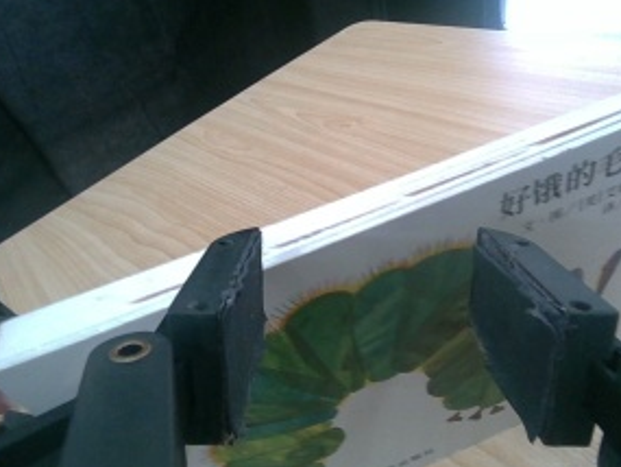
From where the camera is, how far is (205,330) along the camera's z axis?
2.71 inches

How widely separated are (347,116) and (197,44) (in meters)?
0.887

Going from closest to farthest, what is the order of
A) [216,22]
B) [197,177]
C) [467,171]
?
[467,171]
[197,177]
[216,22]

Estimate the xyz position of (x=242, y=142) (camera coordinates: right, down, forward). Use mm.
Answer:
(-60, -81, 429)

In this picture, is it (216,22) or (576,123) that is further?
(216,22)

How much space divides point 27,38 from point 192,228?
2.764 feet

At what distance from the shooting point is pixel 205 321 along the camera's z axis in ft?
0.225

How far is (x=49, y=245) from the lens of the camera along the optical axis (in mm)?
385

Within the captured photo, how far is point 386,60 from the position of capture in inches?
18.97

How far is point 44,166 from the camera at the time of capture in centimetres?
104.5

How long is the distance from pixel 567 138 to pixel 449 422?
10.4cm

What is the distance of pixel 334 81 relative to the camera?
0.476 metres

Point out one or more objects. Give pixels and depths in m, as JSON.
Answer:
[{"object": "cover", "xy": [380, 304], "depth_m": 0.127}]

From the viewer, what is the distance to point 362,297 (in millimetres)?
124

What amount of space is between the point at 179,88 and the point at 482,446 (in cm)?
115.1

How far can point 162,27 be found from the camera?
1098 mm

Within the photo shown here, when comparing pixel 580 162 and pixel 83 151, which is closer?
pixel 580 162

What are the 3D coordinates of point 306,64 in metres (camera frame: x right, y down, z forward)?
(-0.004, -0.188, 0.528)
